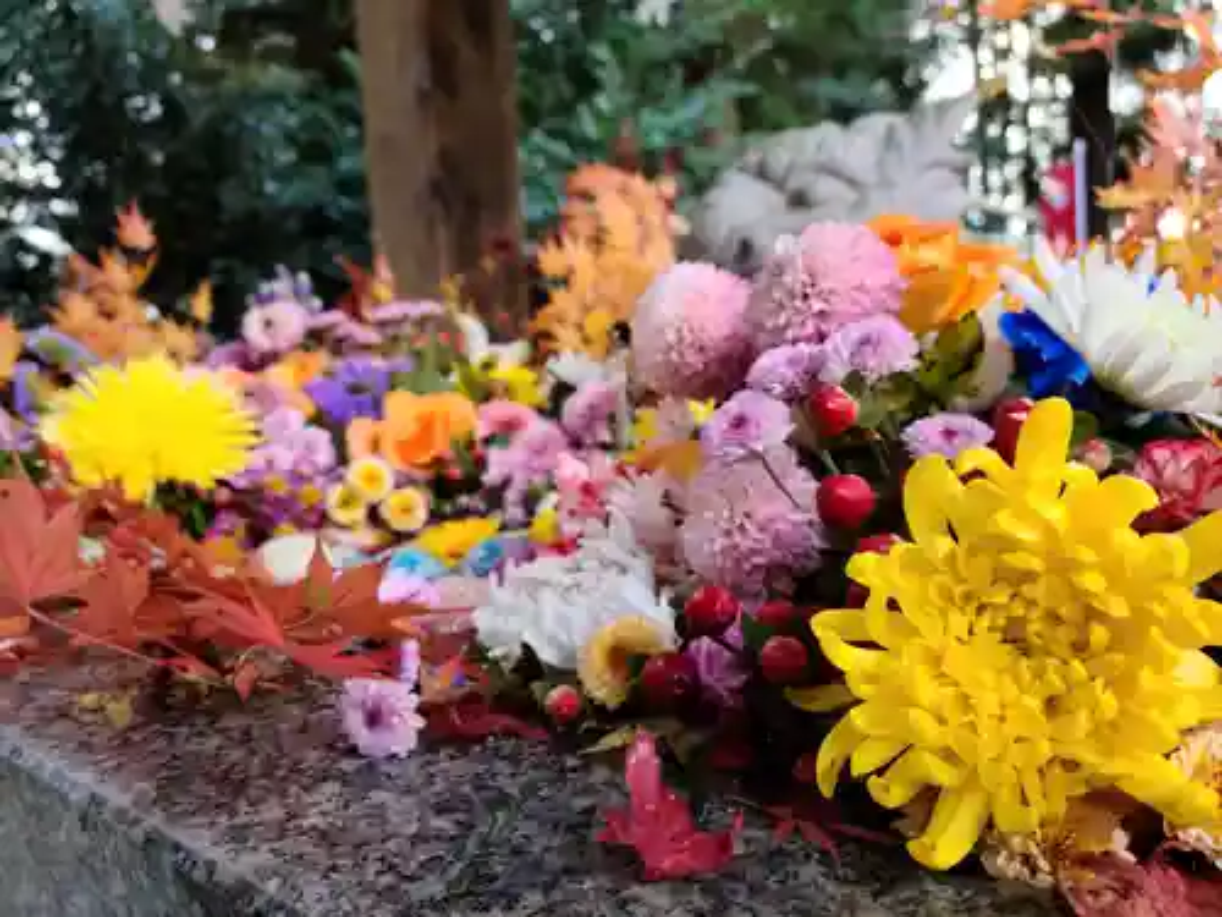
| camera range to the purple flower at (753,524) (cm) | 72.2 |
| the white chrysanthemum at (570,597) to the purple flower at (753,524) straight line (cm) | 8.4 |
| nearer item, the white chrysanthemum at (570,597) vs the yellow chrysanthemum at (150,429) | white chrysanthemum |
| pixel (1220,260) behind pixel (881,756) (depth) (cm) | 19.5 |
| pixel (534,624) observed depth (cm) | 77.4 |
